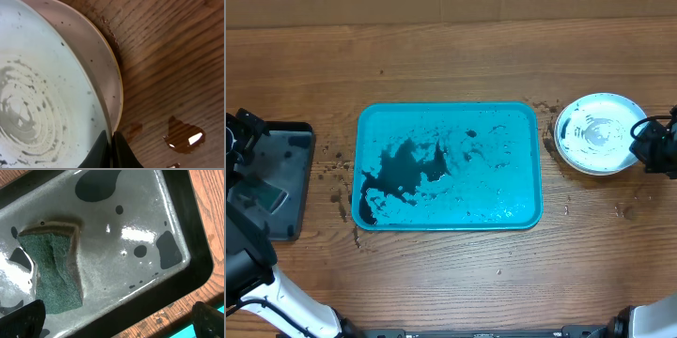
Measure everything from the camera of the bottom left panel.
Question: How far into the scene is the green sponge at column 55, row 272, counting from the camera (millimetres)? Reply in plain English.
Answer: The picture puts the green sponge at column 55, row 272 at a depth of 151 millimeters.

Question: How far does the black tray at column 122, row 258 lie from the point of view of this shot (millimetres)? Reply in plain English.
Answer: From where the picture was taken, the black tray at column 122, row 258 is about 188 millimeters away.

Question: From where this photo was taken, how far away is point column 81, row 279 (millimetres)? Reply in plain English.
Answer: The camera is separated from point column 81, row 279 by 189 millimeters.

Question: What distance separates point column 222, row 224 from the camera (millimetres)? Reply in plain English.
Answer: Measured from the camera, point column 222, row 224 is 199 millimeters away.

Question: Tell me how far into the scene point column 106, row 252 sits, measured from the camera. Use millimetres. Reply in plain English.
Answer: Along the camera's viewing axis, point column 106, row 252 is 181 millimeters out.

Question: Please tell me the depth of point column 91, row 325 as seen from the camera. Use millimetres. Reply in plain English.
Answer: In this image, the depth of point column 91, row 325 is roughly 211 millimeters.

